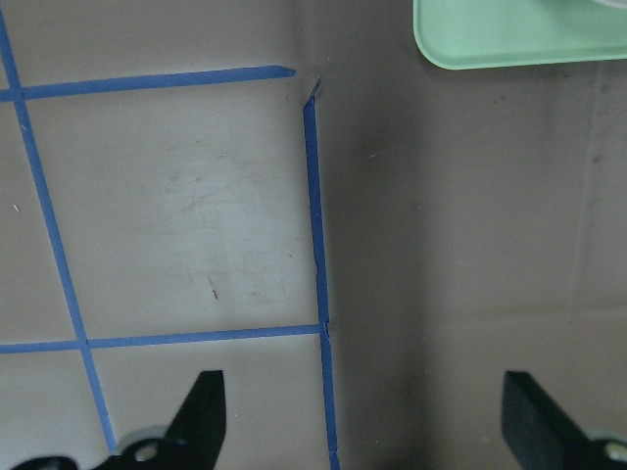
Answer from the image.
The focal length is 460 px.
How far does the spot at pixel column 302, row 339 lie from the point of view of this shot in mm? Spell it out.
Four hundred sixty-three millimetres

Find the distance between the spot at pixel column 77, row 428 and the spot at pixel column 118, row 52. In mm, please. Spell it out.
Three hundred ninety-five millimetres

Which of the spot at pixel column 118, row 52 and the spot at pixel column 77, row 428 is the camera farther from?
The spot at pixel column 77, row 428

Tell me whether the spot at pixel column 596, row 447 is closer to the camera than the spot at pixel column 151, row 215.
Yes

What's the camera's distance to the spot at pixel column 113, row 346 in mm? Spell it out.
Four hundred sixty-three millimetres

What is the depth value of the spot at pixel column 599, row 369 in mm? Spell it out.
Four hundred eighty millimetres

